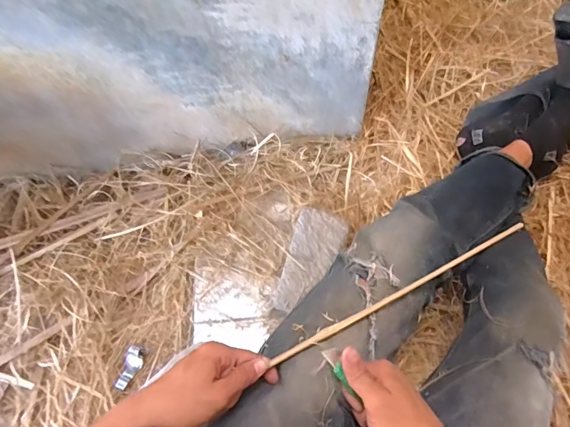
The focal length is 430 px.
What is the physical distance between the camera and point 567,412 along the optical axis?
0.684 m

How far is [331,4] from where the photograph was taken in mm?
636

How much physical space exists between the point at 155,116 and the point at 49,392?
0.540m

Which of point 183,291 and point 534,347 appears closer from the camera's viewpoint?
point 534,347

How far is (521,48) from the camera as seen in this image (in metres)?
0.955

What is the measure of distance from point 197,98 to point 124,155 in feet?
0.759

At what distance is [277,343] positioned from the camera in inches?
19.92

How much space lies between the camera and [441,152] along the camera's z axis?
0.932 m

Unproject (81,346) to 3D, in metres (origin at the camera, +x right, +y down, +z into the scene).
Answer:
(-0.369, 0.244, 0.816)

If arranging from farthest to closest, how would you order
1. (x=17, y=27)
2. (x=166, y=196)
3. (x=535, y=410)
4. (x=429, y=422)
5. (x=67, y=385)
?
(x=166, y=196), (x=67, y=385), (x=17, y=27), (x=535, y=410), (x=429, y=422)

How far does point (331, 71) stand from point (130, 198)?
19.37 inches

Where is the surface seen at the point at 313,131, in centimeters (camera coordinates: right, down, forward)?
(6.2, -17.8, 92.2)

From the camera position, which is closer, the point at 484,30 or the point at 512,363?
the point at 512,363

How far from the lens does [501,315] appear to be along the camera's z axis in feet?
1.794

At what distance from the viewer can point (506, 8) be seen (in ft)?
3.321

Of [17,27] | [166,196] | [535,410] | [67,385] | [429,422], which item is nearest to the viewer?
[429,422]

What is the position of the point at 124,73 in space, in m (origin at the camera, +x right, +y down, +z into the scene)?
(-0.269, -0.237, 0.748)

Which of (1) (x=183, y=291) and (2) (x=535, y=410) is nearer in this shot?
(2) (x=535, y=410)

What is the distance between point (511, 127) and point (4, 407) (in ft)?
3.573

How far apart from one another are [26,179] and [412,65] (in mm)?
896

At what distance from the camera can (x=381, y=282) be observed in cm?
51.0

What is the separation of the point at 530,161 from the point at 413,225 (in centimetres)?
39.8

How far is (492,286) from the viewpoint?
0.586 m
